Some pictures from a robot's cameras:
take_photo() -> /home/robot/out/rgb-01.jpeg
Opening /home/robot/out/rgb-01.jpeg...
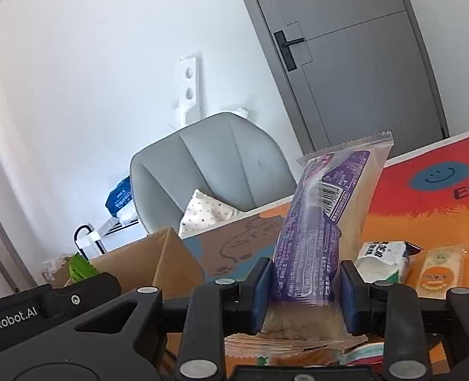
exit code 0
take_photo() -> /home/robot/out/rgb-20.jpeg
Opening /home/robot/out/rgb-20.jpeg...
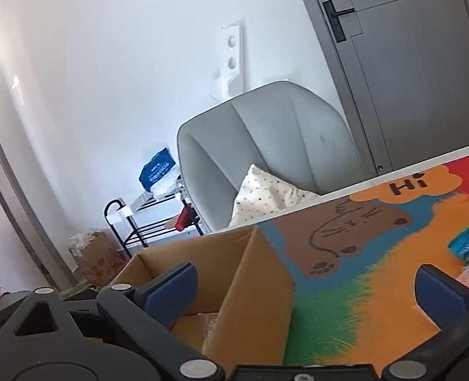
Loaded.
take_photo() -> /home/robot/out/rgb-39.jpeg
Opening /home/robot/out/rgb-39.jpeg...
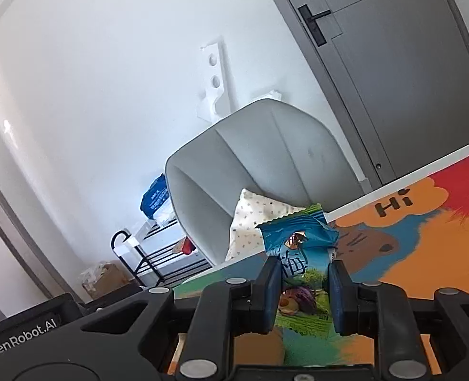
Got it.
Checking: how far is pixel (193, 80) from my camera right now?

~187 centimetres

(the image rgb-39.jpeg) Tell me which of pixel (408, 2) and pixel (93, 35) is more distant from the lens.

pixel (93, 35)

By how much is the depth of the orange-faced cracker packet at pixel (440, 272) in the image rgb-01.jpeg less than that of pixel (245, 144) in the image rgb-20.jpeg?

70 centimetres

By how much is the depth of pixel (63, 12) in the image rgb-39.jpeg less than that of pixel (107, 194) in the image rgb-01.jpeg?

47 centimetres

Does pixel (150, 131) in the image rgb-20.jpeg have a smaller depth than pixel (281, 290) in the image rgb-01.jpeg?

no

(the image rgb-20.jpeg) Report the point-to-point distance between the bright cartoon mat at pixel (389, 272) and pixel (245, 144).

~67 centimetres

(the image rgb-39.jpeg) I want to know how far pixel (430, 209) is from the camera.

~38 centimetres

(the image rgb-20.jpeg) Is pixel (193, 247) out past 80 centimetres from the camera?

no

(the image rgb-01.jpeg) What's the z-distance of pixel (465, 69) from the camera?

~125 centimetres

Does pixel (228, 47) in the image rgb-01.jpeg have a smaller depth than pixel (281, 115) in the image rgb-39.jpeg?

no

